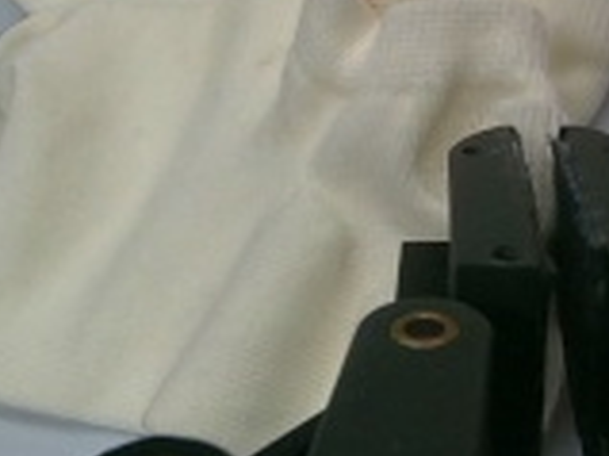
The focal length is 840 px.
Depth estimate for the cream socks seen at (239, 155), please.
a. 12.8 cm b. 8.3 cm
a. 12.8 cm
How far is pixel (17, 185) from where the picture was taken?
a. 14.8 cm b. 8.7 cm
a. 14.8 cm
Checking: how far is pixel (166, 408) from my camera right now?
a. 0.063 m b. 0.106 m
b. 0.106 m
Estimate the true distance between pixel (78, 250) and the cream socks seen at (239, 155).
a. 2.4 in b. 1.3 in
b. 1.3 in
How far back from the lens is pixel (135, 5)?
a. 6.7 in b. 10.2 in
a. 6.7 in
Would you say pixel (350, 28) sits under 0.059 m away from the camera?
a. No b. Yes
a. No
